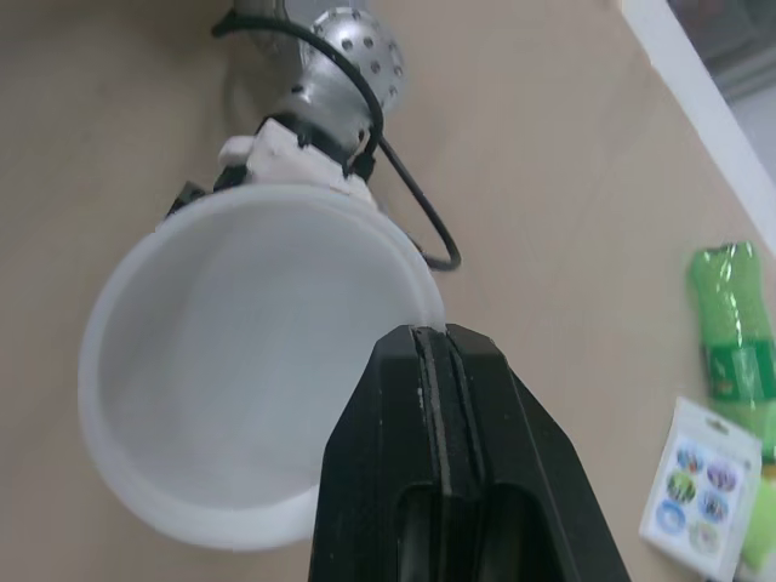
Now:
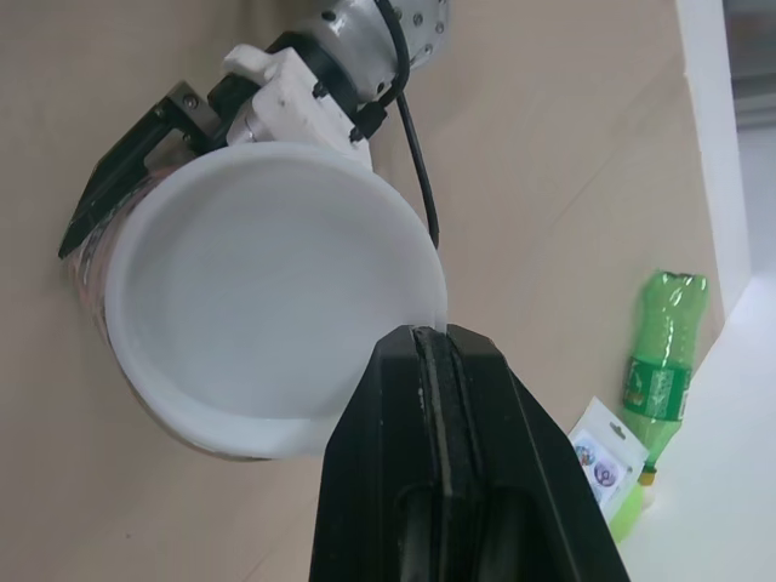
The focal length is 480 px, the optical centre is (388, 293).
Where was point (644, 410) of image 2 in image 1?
[738, 396]
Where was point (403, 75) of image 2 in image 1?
[378, 119]
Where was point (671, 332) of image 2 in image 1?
[735, 307]
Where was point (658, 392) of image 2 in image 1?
[746, 372]
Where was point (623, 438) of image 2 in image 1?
[726, 432]
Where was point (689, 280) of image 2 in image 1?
[733, 250]
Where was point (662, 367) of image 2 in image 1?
[740, 346]
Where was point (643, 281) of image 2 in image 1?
[685, 266]
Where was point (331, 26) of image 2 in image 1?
[302, 96]
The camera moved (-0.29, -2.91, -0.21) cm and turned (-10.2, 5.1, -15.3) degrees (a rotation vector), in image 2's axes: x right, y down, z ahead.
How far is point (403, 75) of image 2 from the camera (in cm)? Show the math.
Same point in image 1: (378, 119)
Lens distortion: small
Without the rotation = (378, 119) rotated by (10.2, -5.1, 15.3) degrees = (395, 13)
Disparity in y = 13 - 75 = -62 px
Pixels from centre = 13 - 293 = -280 px
Depth = (focal length · move down - pixels from centre · move ahead) / disparity = (480 · (-2.91) - (-280) · (-0.21)) / (-62) = (-1396.8 - 58.8) / (-62) = -1455.6 / (-62) = 23.5 cm
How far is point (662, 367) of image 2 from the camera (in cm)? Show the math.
Same point in image 1: (740, 346)
Lens distortion: small
Without the rotation = (740, 346) rotated by (10.2, -5.1, 15.3) degrees = (660, 340)
Disparity in y = 340 - 367 = -27 px
Pixels from centre = 340 - 293 = 47 px
Depth = (focal length · move down - pixels from centre · move ahead) / disparity = (480 · (-2.91) - 47 · (-0.21)) / (-27) = (-1396.8 - (-9.87)) / (-27) = -1386.93 / (-27) = 51.4 cm
